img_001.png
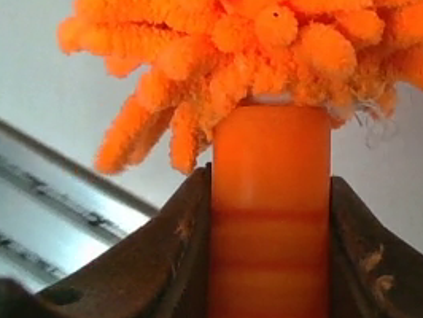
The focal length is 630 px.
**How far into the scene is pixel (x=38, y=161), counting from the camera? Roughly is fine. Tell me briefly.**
Maybe 29cm.

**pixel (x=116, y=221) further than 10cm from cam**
yes

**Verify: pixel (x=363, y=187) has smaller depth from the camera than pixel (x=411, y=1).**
no

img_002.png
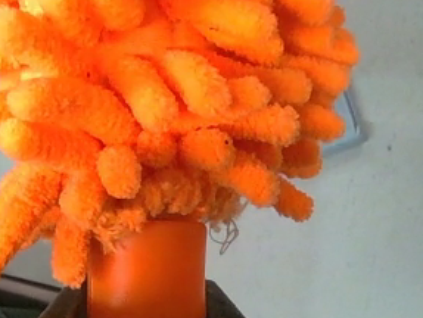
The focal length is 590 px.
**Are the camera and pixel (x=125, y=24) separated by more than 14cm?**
no

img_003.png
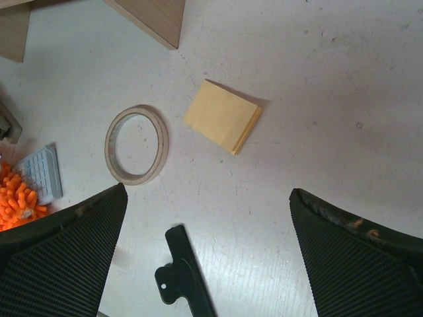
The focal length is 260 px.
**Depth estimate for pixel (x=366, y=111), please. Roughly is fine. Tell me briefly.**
About 21cm from the camera.

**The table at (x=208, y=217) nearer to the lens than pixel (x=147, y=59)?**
yes

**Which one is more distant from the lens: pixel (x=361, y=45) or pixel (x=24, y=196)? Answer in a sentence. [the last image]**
That's pixel (x=24, y=196).

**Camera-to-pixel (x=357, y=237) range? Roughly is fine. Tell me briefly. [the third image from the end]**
Around 10cm.

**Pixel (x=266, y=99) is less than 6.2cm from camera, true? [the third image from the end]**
no

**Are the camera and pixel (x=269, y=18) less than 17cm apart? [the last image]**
no

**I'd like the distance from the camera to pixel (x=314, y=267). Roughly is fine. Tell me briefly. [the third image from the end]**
About 12cm from the camera.

